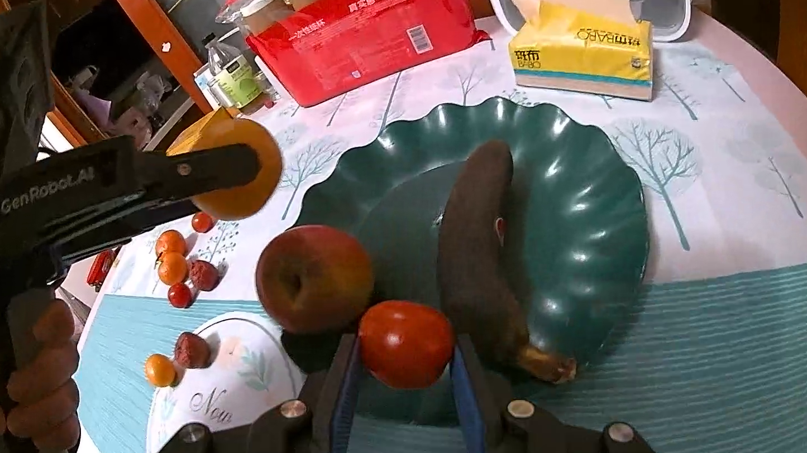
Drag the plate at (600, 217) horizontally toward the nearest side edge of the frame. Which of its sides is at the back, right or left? left
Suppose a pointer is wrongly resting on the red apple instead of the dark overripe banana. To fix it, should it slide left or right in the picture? right
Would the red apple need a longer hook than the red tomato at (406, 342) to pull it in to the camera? yes
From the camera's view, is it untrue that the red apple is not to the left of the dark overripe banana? yes
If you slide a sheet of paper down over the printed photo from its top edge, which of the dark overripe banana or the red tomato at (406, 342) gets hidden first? the dark overripe banana
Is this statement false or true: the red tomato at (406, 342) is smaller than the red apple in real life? true
